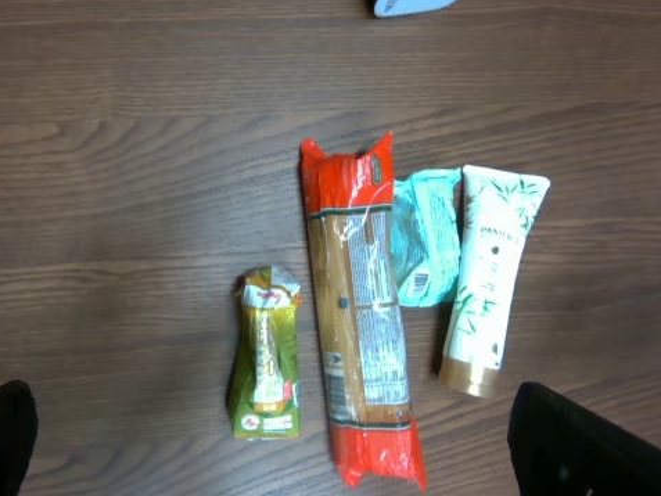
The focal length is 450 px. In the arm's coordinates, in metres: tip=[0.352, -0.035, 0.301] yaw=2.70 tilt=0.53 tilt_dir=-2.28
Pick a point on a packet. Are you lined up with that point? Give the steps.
Packet: at (348, 179)
Spot straight below the gripper: (210, 305)
Error right in the image ≈ 0.110 m
Error up in the image ≈ 0.107 m
Image right, in the arm's axes = (cos(yaw), sin(yaw)) = (cos(2.70), sin(2.70)) = (-0.904, 0.427)
Image up, in the arm's axes = (-sin(yaw), cos(yaw)) = (-0.427, -0.904)
Move = error right · image right + error up · image up = 0.110 · (-0.904, 0.427) + 0.107 · (-0.427, -0.904) = (-0.145, -0.050) m
Goal = tip + move = (0.352, -0.035) + (-0.145, -0.050) = (0.207, -0.085) m
Distance to move = √((-0.145)² + (-0.050)²) = 0.153 m
Lined up (within 0.02 m)? 0.153 ≥ 0.02, so no
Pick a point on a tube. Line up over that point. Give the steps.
Tube: at (505, 196)
Spot straight below the gripper: (210, 305)
Error right in the image ≈ 0.268 m
Error up in the image ≈ 0.102 m
Image right, in the arm's axes = (cos(yaw), sin(yaw)) = (cos(2.70), sin(2.70)) = (-0.904, 0.427)
Image up, in the arm's axes = (-sin(yaw), cos(yaw)) = (-0.427, -0.904)
Move = error right · image right + error up · image up = 0.268 · (-0.904, 0.427) + 0.102 · (-0.427, -0.904) = (-0.286, 0.022) m
Goal = tip + move = (0.352, -0.035) + (-0.286, 0.022) = (0.066, -0.013) m
Distance to move = √((-0.286)² + 0.022²) = 0.287 m
Lined up before the move (within 0.02 m)? 0.287 ≥ 0.02, so no
